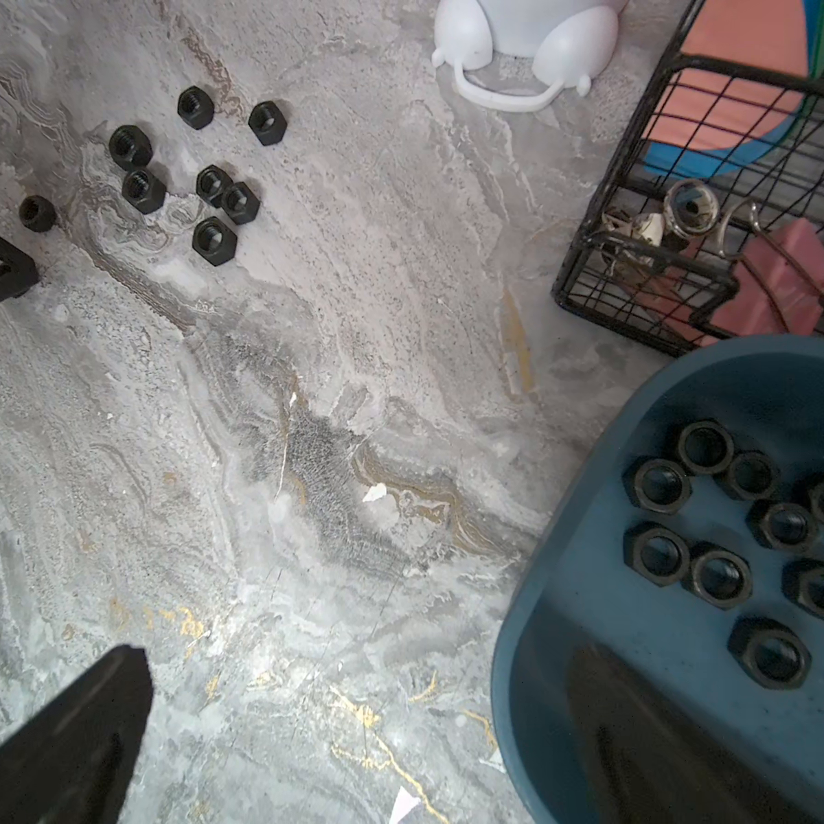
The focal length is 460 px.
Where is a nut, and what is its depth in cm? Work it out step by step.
Location: (770, 654)
Edge pixels: (748, 674), (791, 631)
Span in the image = sqrt((791 - 748)^2 + (674 - 631)^2) = 61 px
True span ≈ 2.2 cm
Depth = focal length * true span / span in the image = 460 * 2.2 / 61 = 16.6 cm
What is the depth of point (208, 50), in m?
0.28
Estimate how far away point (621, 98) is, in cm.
22.2
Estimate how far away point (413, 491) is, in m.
0.22
